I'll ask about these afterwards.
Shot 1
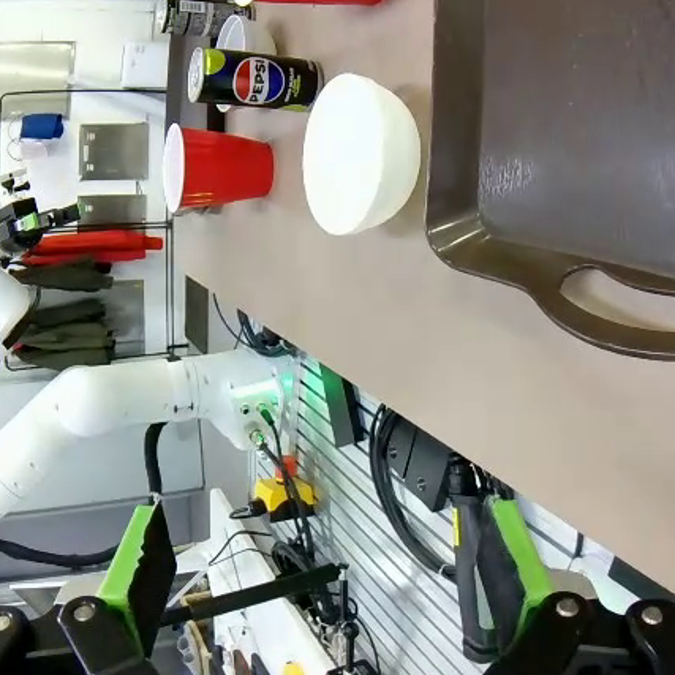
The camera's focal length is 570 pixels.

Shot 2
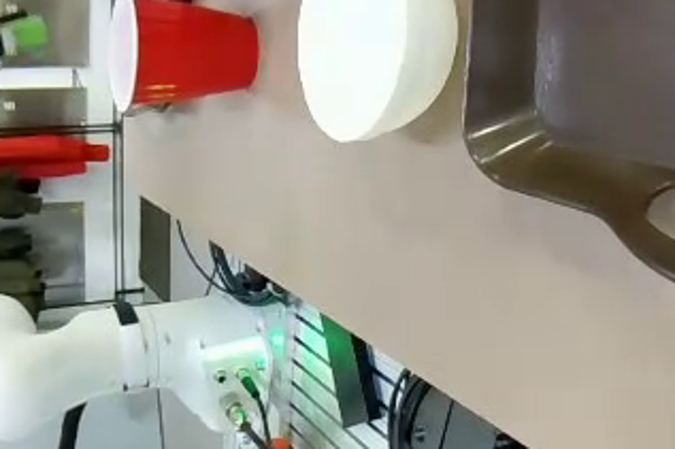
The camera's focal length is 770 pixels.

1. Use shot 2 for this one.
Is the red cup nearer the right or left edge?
left
